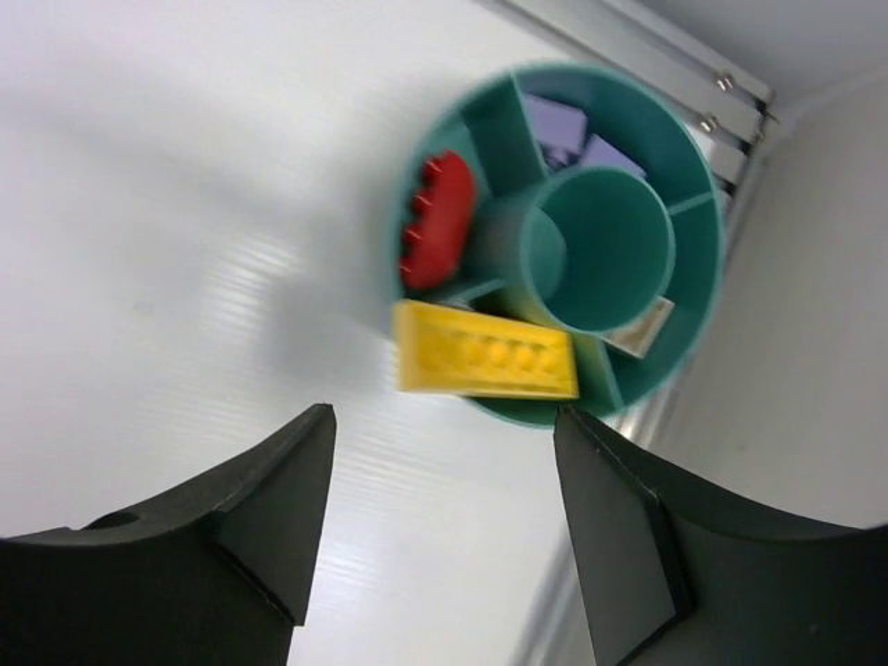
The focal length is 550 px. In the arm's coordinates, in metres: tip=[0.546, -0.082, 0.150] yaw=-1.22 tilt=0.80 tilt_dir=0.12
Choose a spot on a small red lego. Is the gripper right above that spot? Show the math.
Small red lego: pixel (446, 200)
Spot straight below the gripper: (419, 393)
Error right in the image ≈ 0.022 m
Error up in the image ≈ 0.074 m
Image right, in the arm's axes = (cos(yaw), sin(yaw)) = (cos(-1.22), sin(-1.22)) = (0.344, -0.939)
Image up, in the arm's axes = (-sin(yaw), cos(yaw)) = (0.939, 0.344)
Move = error right × image right + error up × image up = 0.022 × (0.344, -0.939) + 0.074 × (0.939, 0.344) = (0.077, 0.005) m
Goal = tip + move = (0.546, -0.082) + (0.077, 0.005) = (0.623, -0.077) m
Length of the move = √(0.077² + 0.005²) = 0.077 m
Lined up (within 0.02 m)? 0.077 ≥ 0.02, so no
